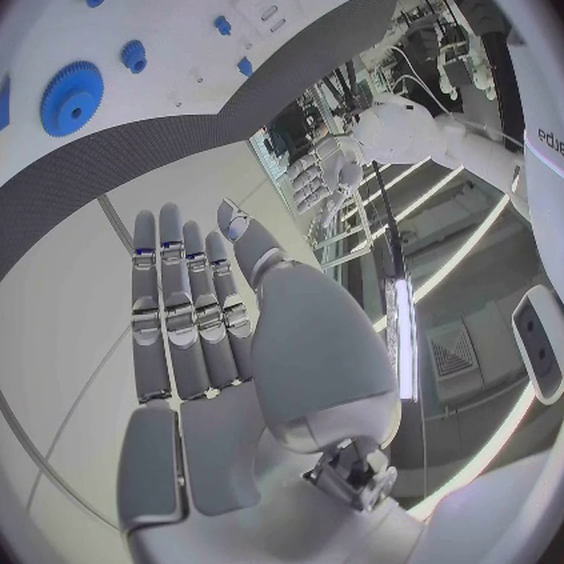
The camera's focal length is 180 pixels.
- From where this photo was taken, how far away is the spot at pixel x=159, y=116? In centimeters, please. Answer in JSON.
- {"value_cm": 18.1}
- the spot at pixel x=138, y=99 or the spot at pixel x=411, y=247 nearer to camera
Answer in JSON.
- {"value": "spot at pixel x=138, y=99"}
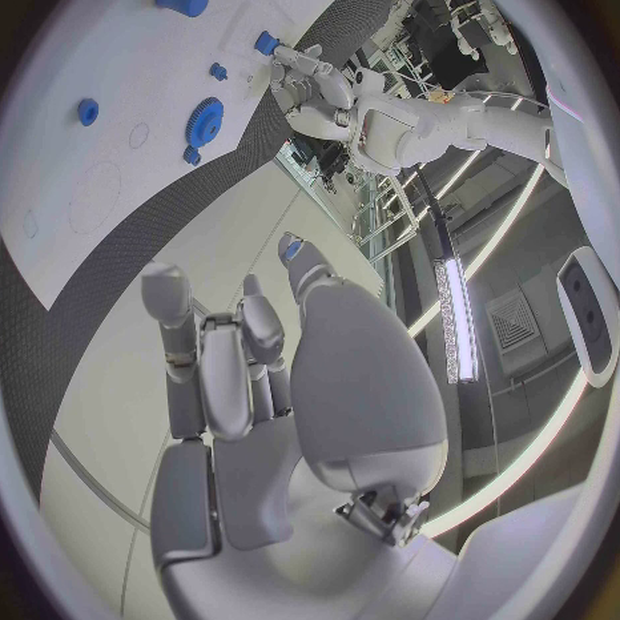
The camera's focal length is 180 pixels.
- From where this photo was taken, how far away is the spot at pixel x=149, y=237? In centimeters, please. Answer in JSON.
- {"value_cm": 21.4}
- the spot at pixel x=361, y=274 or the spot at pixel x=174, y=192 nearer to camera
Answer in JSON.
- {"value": "spot at pixel x=174, y=192"}
